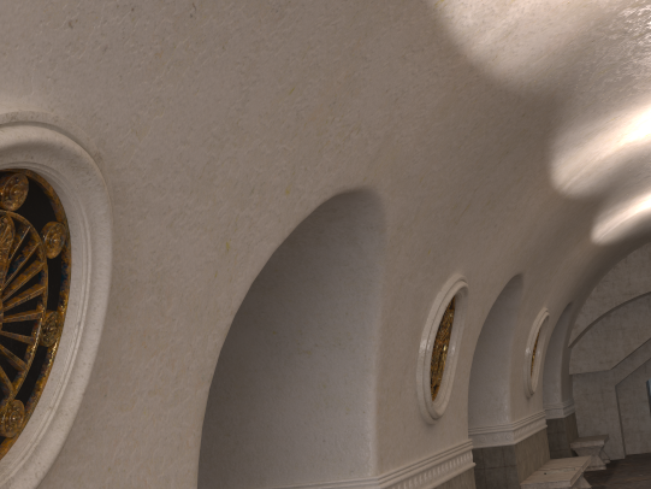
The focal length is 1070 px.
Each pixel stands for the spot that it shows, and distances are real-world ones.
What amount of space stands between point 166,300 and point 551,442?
15311mm

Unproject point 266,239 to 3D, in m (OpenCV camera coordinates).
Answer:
(-0.26, -0.03, 4.84)

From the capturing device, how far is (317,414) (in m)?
7.23

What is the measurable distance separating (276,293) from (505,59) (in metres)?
2.13

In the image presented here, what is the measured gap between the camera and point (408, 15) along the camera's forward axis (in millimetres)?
4770

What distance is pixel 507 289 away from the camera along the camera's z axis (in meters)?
12.1

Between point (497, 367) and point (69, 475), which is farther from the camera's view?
point (497, 367)

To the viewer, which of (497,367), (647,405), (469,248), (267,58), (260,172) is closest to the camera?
(267,58)

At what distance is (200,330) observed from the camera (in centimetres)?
446

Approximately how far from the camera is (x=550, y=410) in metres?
18.4

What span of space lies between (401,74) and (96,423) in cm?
232

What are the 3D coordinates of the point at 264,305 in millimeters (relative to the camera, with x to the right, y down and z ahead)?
(-394, 395, 7072)

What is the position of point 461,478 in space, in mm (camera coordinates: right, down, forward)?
(1222, 2100, 9588)

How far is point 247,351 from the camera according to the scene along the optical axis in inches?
287

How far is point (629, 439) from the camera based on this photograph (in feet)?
68.4

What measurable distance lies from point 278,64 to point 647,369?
59.9 ft

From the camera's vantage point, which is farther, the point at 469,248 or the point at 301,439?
the point at 469,248

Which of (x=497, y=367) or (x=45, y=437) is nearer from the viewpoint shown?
(x=45, y=437)

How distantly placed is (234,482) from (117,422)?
11.9 ft

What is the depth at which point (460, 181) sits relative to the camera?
7.28m

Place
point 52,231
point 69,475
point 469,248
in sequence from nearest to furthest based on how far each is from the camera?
point 52,231, point 69,475, point 469,248

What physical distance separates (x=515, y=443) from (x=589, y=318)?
6771 mm

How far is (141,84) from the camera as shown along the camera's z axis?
3444mm
